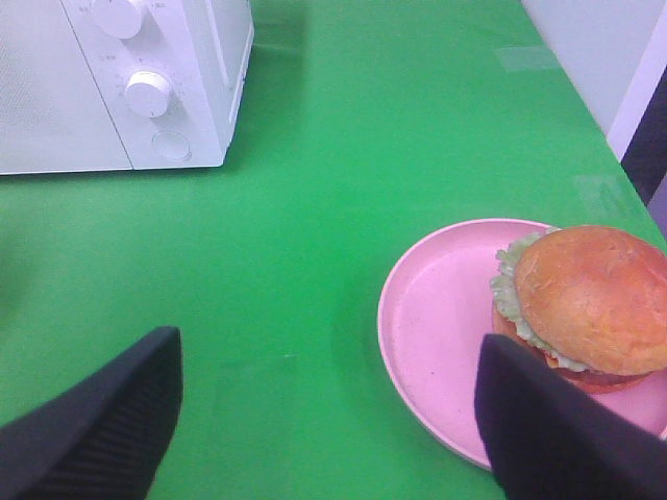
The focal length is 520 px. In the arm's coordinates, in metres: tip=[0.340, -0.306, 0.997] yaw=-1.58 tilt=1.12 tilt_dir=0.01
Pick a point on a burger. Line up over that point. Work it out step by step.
Burger: pixel (594, 297)
Spot straight below the gripper: below the picture
Offset right in the picture ≈ 0.139 m
Offset up in the picture ≈ 0.108 m
Picture right, in the arm's axes = (cos(yaw), sin(yaw)) = (cos(-1.58), sin(-1.58)) = (-0.009, -1.000)
Picture up, in the arm's axes = (-sin(yaw), cos(yaw)) = (1.000, -0.009)
Move = offset right * picture right + offset up * picture up = 0.139 * (-0.009, -1.000) + 0.108 * (1.000, -0.009) = (0.107, -0.140) m
Target = tip + move = (0.340, -0.306) + (0.107, -0.140) = (0.447, -0.446) m
Length of the move = sqrt(0.107^2 + (-0.140)^2) = 0.176 m
Lined up to begin with (within 0.02 m)? 0.176 >= 0.02, so no
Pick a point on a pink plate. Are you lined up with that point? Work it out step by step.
Pink plate: pixel (438, 314)
Spot straight below the gripper: below the picture
Offset right in the picture ≈ 0.073 m
Offset up in the picture ≈ 0.161 m
Picture right, in the arm's axes = (cos(yaw), sin(yaw)) = (cos(-1.58), sin(-1.58)) = (-0.009, -1.000)
Picture up, in the arm's axes = (-sin(yaw), cos(yaw)) = (1.000, -0.009)
Move = offset right * picture right + offset up * picture up = 0.073 * (-0.009, -1.000) + 0.161 * (1.000, -0.009) = (0.160, -0.074) m
Target = tip + move = (0.340, -0.306) + (0.160, -0.074) = (0.500, -0.380) m
Length of the move = sqrt(0.160^2 + (-0.074)^2) = 0.176 m
Lined up (within 0.02 m)? 0.176 >= 0.02, so no
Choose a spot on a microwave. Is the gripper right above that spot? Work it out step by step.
Microwave: pixel (105, 84)
Spot straight below the gripper: below the picture
Offset right in the picture ≈ -0.195 m
Offset up in the picture ≈ 0.344 m
Picture right, in the arm's axes = (cos(yaw), sin(yaw)) = (cos(-1.58), sin(-1.58)) = (-0.009, -1.000)
Picture up, in the arm's axes = (-sin(yaw), cos(yaw)) = (1.000, -0.009)
Move = offset right * picture right + offset up * picture up = -0.195 * (-0.009, -1.000) + 0.344 * (1.000, -0.009) = (0.346, 0.192) m
Target = tip + move = (0.340, -0.306) + (0.346, 0.192) = (0.686, -0.114) m
Length of the move = sqrt(0.346^2 + 0.192^2) = 0.396 m
Lined up (within 0.02 m)? 0.396 >= 0.02, so no
